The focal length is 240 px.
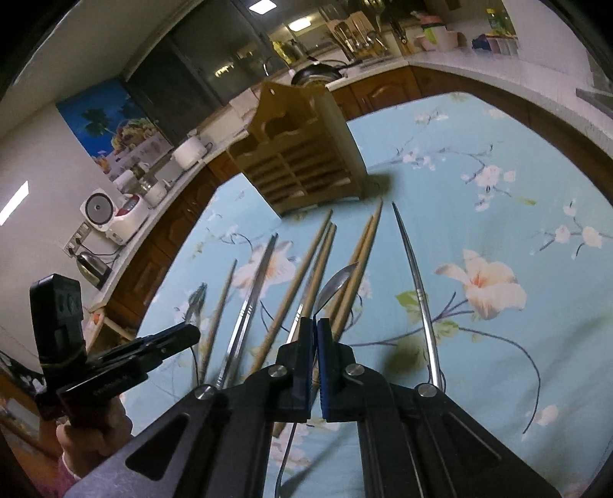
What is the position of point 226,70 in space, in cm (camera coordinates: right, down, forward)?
(-65.7, -150.9, 130.0)

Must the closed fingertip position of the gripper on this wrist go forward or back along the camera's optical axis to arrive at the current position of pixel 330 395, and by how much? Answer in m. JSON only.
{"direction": "back", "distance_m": 0.061}

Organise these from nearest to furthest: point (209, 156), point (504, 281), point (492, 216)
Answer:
point (504, 281) < point (492, 216) < point (209, 156)

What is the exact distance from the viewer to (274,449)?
0.135 m

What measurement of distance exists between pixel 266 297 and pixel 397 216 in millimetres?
160

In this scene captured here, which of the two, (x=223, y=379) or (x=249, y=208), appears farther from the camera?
(x=249, y=208)

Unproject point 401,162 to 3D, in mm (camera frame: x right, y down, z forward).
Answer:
(123, -134, 280)

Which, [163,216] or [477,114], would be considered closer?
[477,114]

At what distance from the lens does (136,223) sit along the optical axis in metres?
1.004

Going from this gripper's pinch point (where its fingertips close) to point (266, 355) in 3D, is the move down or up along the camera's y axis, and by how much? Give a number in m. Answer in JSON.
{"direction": "down", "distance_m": 0.048}

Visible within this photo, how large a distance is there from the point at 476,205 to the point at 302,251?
0.629 ft

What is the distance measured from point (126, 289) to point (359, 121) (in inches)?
41.39

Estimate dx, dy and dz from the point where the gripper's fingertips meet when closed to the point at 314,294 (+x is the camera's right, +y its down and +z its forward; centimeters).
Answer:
(0.3, -0.6, 8.8)

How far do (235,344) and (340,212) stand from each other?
0.628ft

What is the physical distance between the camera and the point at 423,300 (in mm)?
158

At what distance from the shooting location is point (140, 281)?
0.844 m

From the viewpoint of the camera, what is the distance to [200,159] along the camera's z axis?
146.2 centimetres

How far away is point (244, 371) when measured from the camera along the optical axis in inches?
7.79

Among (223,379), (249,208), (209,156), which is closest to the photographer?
(223,379)

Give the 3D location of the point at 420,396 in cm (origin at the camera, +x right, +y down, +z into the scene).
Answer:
(3.6, 4.4, 6.1)

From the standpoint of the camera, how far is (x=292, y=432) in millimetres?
140

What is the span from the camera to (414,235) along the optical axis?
0.199 m

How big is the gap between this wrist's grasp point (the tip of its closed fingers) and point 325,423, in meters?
0.076

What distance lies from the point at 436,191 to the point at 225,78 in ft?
6.441

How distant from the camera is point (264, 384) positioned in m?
0.071

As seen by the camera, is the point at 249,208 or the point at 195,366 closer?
the point at 195,366

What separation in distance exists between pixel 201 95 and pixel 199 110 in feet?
0.471
